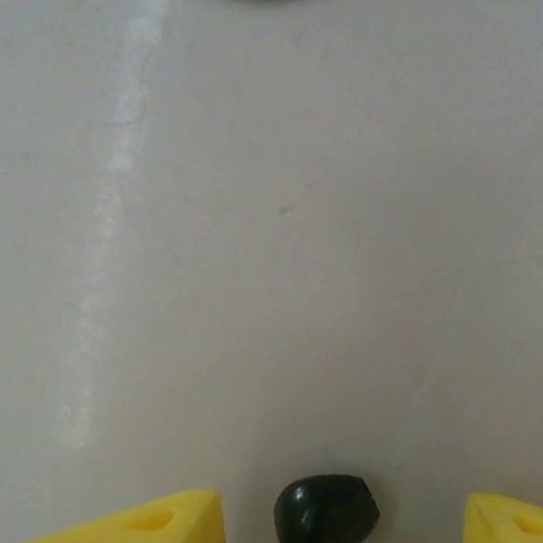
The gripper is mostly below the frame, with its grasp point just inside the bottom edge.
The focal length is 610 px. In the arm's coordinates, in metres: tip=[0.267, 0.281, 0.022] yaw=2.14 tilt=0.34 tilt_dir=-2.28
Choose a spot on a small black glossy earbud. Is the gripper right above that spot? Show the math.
Small black glossy earbud: pixel (325, 511)
Spot straight below the gripper: (343, 518)
Error right in the image: about -0.003 m
Error up in the image: about 0.001 m
Image right, in the arm's axes = (cos(yaw), sin(yaw)) = (cos(2.14), sin(2.14)) = (-0.539, 0.842)
Image up, in the arm's axes = (-sin(yaw), cos(yaw)) = (-0.842, -0.539)
Move = error right * image right + error up * image up = -0.003 * (-0.539, 0.842) + 0.001 * (-0.842, -0.539) = (0.001, -0.003) m
Target = tip + move = (0.267, 0.281) + (0.001, -0.003) = (0.268, 0.278) m
Length of the move = sqrt(0.001^2 + (-0.003)^2) = 0.003 m
Lined up (within 0.02 m)? 0.003 < 0.02, so yes
